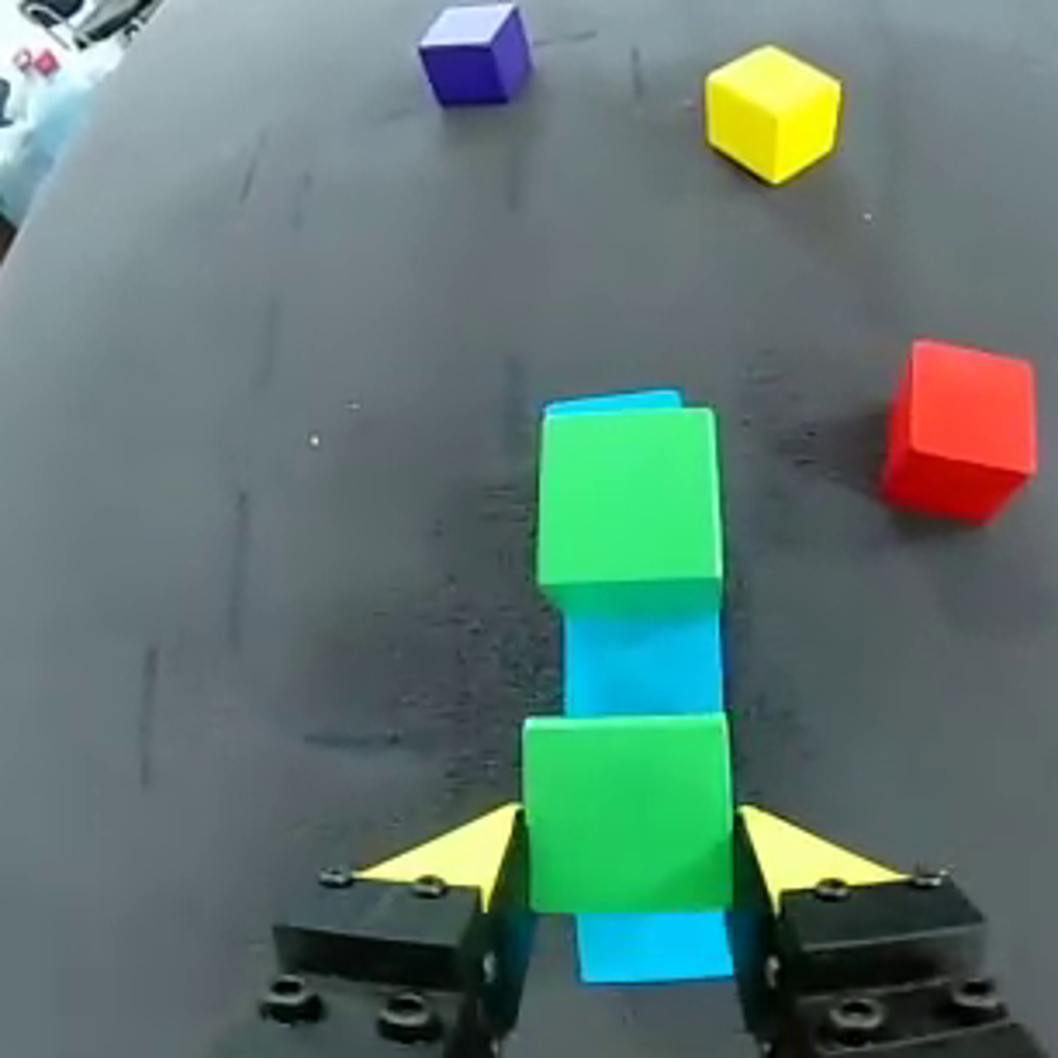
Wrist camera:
How much is the width of the green cube?
(A) 3.0 cm
(B) 1.7 cm
Answer:
(A)
